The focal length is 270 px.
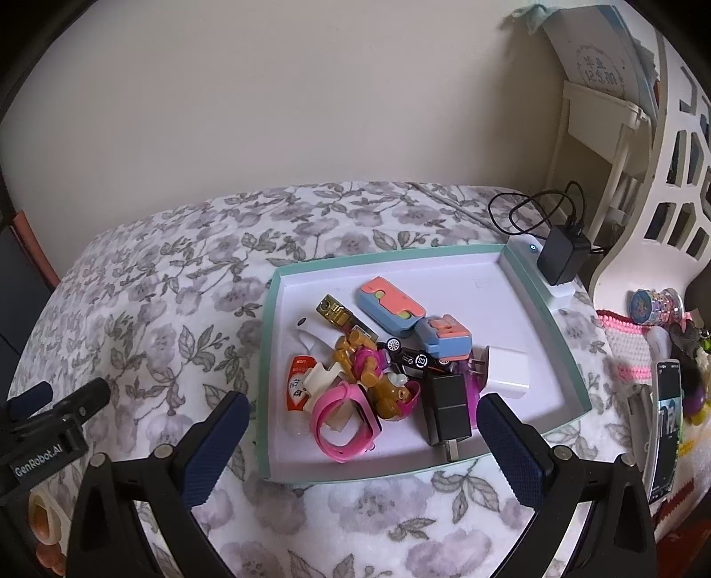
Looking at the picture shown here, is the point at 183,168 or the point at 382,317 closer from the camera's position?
the point at 382,317

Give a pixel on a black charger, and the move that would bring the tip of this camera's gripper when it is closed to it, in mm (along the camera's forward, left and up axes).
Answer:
(446, 403), offset (54, -61, -28)

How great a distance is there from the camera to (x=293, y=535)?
160mm

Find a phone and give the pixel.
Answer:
[667,427]

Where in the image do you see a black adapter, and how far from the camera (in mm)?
(562, 258), 233 mm

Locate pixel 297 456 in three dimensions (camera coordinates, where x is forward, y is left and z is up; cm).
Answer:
(20.2, 5.3, -11.9)

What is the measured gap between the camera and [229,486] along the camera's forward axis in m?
0.184

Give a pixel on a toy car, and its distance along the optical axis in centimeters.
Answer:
(415,355), 21.8 centimeters

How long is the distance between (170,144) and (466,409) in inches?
28.78

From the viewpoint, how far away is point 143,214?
56.0cm

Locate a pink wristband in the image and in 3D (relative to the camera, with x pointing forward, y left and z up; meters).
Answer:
(344, 420), at (0.193, 0.012, -0.080)

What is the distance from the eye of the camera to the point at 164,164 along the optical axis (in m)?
0.460

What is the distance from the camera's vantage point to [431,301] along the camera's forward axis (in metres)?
0.293

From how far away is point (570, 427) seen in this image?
0.622ft

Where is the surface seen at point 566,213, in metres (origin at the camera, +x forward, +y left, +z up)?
(0.396, -0.401, 0.195)

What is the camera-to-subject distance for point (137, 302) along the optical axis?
0.334m

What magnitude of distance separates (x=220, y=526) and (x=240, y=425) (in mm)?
170

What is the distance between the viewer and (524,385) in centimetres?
19.6

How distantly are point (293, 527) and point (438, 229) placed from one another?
1.310ft

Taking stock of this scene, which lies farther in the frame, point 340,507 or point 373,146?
point 373,146

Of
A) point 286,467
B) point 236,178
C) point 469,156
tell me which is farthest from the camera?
point 236,178

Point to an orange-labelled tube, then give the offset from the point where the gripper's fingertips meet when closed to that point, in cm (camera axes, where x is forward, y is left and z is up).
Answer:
(297, 385), offset (9.2, 5.4, -2.4)

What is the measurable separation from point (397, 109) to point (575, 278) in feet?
1.362
